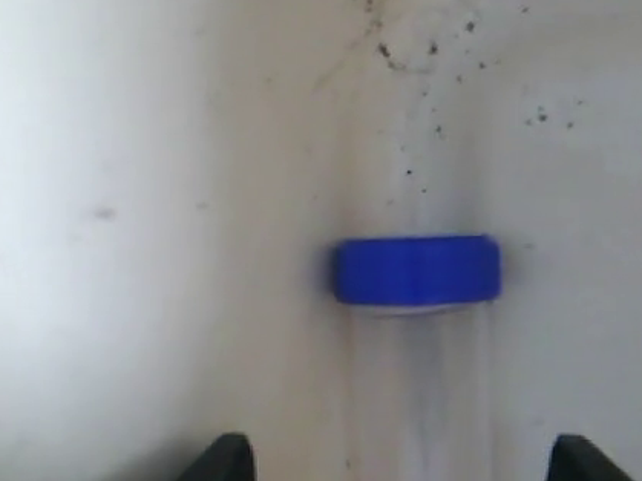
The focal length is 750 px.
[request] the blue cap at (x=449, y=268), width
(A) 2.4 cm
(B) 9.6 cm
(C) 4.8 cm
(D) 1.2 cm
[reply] D
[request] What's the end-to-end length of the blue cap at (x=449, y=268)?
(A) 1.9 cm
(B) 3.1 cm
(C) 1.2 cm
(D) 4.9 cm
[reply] B
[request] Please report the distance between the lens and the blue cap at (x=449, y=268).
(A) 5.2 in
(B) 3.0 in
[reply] A
